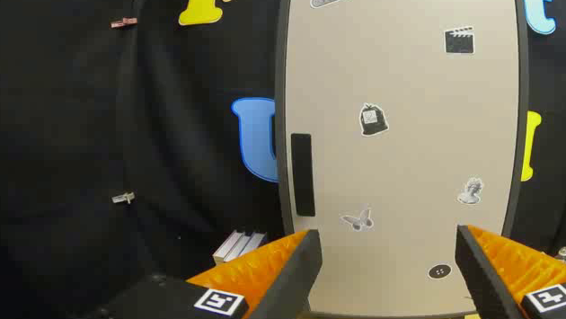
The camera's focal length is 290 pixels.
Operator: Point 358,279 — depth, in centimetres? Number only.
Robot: 52.2
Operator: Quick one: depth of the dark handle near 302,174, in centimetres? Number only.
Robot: 48.8
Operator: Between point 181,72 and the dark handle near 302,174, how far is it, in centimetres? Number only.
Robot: 67.8
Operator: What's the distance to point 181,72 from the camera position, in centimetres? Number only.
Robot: 92.8
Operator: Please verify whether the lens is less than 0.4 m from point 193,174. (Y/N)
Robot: N
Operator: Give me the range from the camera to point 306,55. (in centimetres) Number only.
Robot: 43.1
